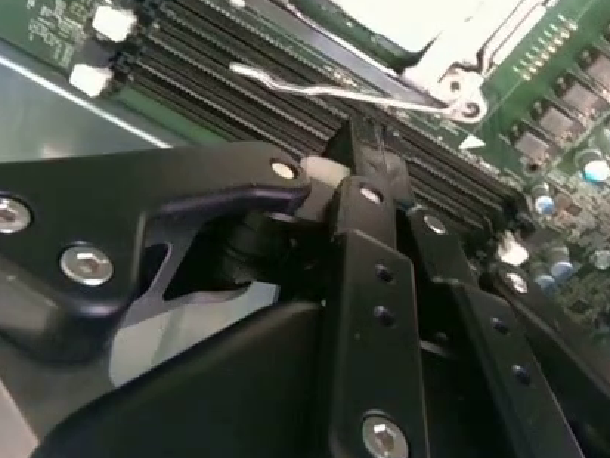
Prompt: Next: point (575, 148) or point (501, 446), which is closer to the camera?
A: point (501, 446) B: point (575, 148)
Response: A

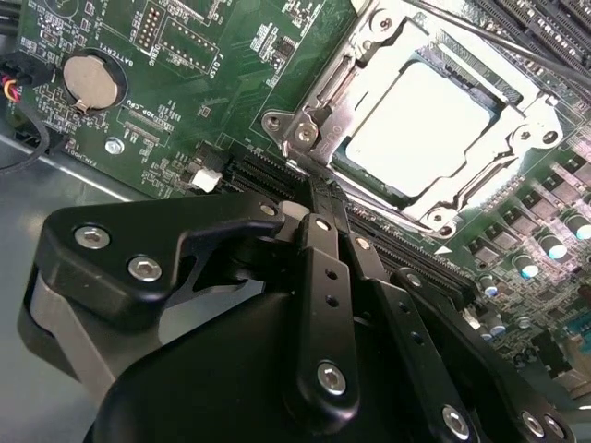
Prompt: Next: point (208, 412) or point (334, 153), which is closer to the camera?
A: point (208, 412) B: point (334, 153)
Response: A

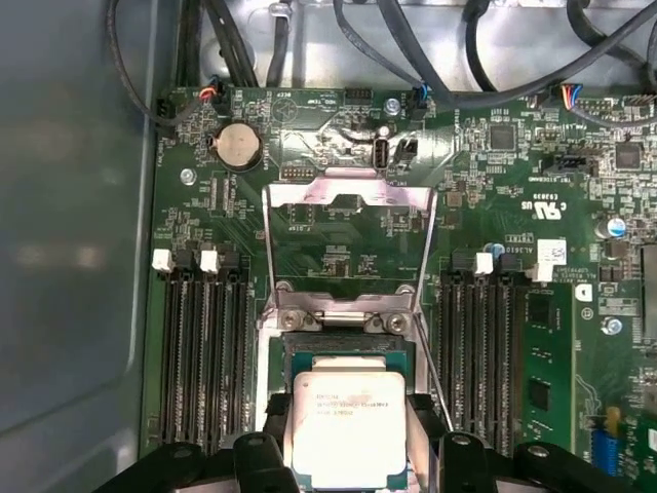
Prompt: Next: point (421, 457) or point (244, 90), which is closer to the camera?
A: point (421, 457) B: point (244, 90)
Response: A

